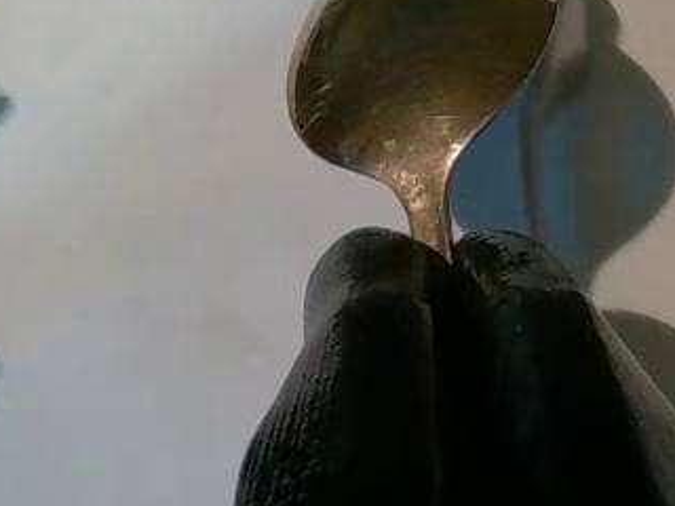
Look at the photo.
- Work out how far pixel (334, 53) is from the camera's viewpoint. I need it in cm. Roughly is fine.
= 13
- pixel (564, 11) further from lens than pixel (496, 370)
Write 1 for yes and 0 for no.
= 1
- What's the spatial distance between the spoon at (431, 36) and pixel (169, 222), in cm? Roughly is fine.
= 7
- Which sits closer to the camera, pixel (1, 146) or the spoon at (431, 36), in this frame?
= spoon at (431, 36)
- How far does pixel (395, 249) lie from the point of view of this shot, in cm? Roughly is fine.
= 10
